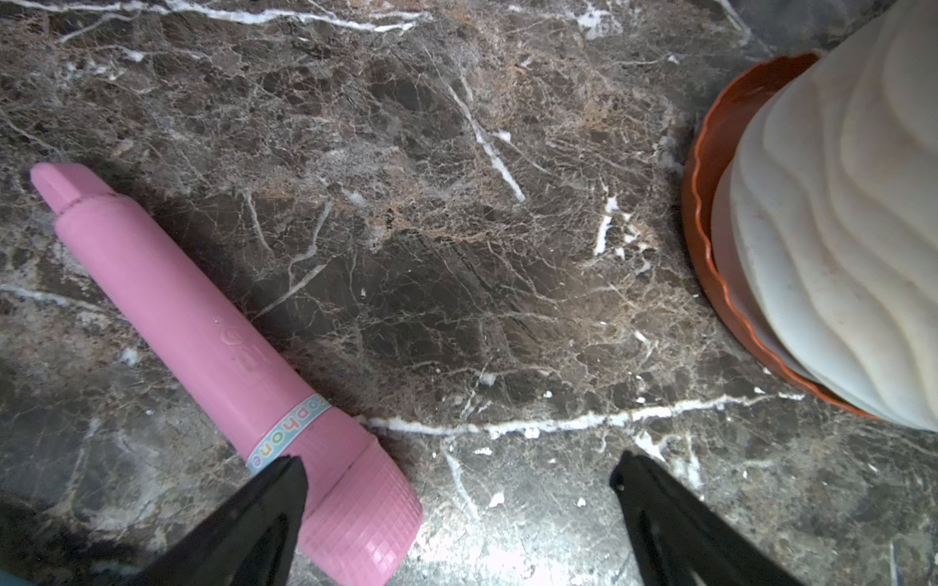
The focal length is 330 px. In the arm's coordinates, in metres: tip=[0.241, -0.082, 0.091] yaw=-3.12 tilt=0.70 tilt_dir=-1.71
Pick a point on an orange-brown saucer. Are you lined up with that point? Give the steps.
Orange-brown saucer: pixel (710, 202)
Where the gripper would land if it went straight down: (441, 422)
Offset right in the picture: about 0.170 m
Offset up in the picture: about 0.121 m
Picture right, in the arm's axes = (cos(yaw), sin(yaw)) = (cos(-3.12), sin(-3.12)) = (-1.000, -0.022)
Picture up, in the arm's axes = (-sin(yaw), cos(yaw)) = (0.022, -1.000)
Move = offset right * picture right + offset up * picture up = 0.170 * (-1.000, -0.022) + 0.121 * (0.022, -1.000) = (-0.167, -0.125) m
Target = tip + move = (0.241, -0.082) + (-0.167, -0.125) = (0.074, -0.207) m
Length of the move = sqrt((-0.167)^2 + (-0.125)^2) = 0.209 m
Lined up (within 0.02 m)? 0.209 >= 0.02, so no
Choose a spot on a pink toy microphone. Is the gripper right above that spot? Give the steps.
Pink toy microphone: pixel (202, 345)
Where the gripper would land if it went straight down: (441, 422)
Offset right in the picture: about -0.102 m
Offset up in the picture: about 0.034 m
Picture right, in the arm's axes = (cos(yaw), sin(yaw)) = (cos(-3.12), sin(-3.12)) = (-1.000, -0.022)
Picture up, in the arm's axes = (-sin(yaw), cos(yaw)) = (0.022, -1.000)
Move = offset right * picture right + offset up * picture up = -0.102 * (-1.000, -0.022) + 0.034 * (0.022, -1.000) = (0.103, -0.032) m
Target = tip + move = (0.241, -0.082) + (0.103, -0.032) = (0.344, -0.114) m
Length of the move = sqrt(0.103^2 + (-0.032)^2) = 0.108 m
Lined up (within 0.02 m)? 0.108 >= 0.02, so no
